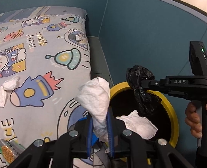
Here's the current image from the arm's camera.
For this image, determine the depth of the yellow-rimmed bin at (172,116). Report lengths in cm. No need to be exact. Close to 33 cm.
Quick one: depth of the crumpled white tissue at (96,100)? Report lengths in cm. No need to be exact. 10 cm from the camera.
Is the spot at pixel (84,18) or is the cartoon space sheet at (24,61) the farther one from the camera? The spot at pixel (84,18) sits farther back.
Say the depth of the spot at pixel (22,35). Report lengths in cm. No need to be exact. Looks like 56 cm.
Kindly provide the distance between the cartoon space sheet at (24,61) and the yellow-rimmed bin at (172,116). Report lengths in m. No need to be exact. approx 0.64 m
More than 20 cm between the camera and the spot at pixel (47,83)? Yes.
